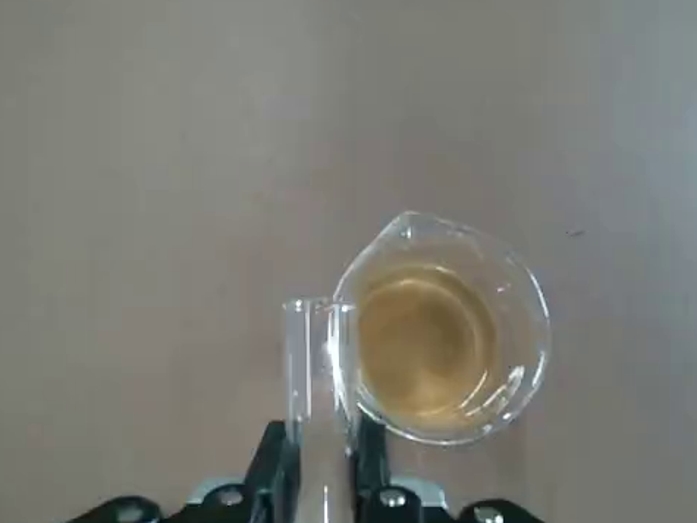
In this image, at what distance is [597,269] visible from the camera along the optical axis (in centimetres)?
30.6

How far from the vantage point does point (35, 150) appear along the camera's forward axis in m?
0.313

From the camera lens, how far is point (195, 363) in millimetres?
289

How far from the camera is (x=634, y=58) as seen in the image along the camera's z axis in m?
0.337

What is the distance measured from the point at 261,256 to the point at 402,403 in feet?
0.345

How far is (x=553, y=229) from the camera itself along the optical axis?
0.311 m

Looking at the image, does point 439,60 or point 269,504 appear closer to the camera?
point 269,504

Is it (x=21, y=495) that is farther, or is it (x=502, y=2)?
(x=502, y=2)

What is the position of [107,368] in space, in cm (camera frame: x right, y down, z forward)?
(-12.1, 5.4, 28.8)

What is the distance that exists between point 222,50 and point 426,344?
8.00 inches

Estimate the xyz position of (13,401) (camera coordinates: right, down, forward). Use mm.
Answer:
(-166, 70, 283)

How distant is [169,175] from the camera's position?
31.2cm

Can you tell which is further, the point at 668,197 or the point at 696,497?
the point at 668,197

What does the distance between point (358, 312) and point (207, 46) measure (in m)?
0.181

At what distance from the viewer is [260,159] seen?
315mm

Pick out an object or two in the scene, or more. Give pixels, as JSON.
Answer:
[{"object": "amber-filled beaker", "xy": [440, 350]}, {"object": "glass tube", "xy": [308, 384]}]

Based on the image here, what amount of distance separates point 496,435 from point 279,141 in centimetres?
19.4

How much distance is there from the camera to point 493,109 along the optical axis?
326 millimetres
